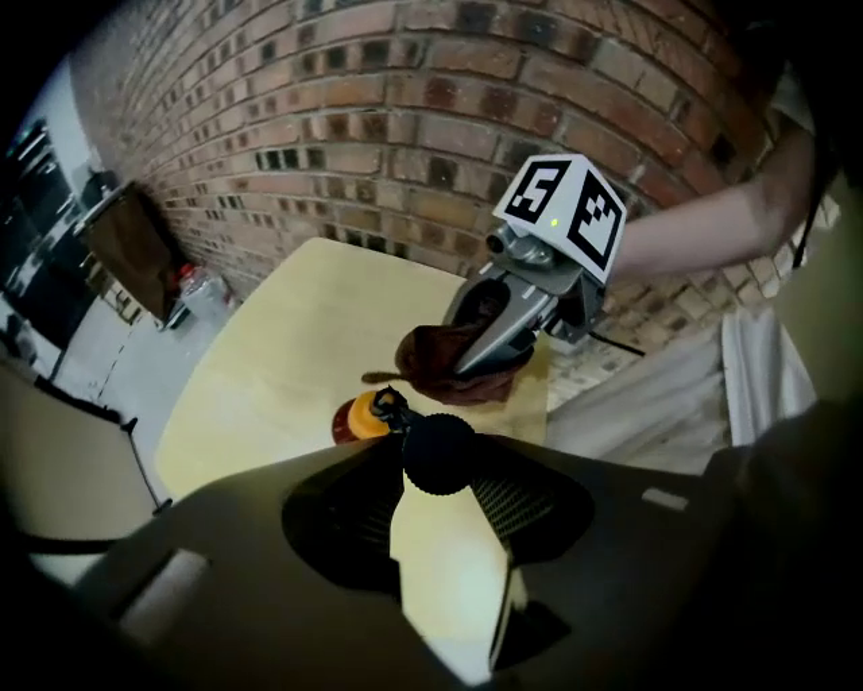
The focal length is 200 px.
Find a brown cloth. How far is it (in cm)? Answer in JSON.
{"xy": [429, 351], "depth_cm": 15.2}
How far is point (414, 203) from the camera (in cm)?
33.0
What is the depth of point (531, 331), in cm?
14.7
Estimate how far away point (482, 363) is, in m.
0.15
